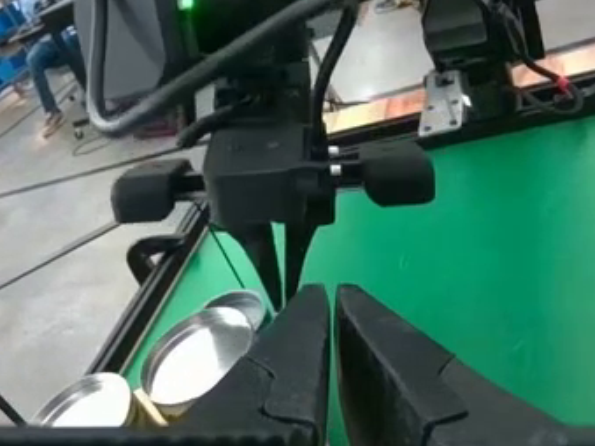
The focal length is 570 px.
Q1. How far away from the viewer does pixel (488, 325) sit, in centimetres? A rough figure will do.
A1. 44

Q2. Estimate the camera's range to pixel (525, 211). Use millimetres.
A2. 524

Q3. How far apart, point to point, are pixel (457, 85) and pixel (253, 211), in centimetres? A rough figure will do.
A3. 47

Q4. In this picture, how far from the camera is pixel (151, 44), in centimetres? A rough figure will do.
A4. 24

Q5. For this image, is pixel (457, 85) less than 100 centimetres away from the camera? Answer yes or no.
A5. yes

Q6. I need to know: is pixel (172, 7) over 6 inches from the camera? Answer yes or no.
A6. yes

